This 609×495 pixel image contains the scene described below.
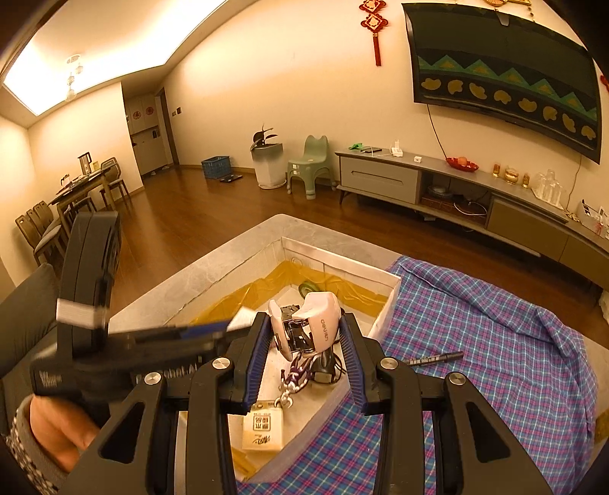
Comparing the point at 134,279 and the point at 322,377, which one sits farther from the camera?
the point at 134,279

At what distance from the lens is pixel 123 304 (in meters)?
1.138

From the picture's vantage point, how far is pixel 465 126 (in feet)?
3.616

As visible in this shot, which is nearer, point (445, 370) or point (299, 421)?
point (299, 421)

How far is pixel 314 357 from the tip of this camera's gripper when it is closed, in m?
0.220

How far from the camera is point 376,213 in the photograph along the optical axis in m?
1.714

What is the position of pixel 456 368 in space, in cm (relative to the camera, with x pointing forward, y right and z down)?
(28.4, 24.0, 17.5)

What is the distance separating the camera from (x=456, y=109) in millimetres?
1075

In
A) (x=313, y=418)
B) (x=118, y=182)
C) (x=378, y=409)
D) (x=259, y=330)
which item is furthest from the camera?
(x=118, y=182)

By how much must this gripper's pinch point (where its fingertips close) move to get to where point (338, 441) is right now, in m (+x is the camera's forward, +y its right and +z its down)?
(0.103, 0.043, 0.199)

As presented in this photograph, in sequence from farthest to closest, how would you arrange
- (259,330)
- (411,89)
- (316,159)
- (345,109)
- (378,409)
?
(316,159) > (345,109) > (411,89) > (259,330) > (378,409)

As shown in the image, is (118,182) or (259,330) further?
(118,182)

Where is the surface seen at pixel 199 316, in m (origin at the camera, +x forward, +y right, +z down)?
(0.315, -0.155, 0.086)

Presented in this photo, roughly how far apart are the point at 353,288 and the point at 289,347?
0.883ft

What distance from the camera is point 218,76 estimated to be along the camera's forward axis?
7.547 ft

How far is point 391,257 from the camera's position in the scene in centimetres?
53.1

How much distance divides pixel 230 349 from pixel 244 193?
245.9 cm

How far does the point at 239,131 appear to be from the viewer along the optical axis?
2634 mm

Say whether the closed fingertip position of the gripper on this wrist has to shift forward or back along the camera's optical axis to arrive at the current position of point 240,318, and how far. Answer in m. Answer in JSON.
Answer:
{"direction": "forward", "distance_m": 0.075}

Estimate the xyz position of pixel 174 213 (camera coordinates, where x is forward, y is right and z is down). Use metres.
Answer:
(2.186, -1.384, -0.472)

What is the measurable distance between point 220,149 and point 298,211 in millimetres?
2182

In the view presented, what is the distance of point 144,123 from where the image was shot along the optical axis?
377.0 centimetres

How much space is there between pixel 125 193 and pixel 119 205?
9.99 inches

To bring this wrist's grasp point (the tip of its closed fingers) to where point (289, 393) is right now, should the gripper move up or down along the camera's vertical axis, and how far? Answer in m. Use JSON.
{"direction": "down", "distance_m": 0.142}

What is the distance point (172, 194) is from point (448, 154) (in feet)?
10.463

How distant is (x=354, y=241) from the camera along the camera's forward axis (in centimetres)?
60.3

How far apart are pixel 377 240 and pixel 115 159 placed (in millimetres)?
4209
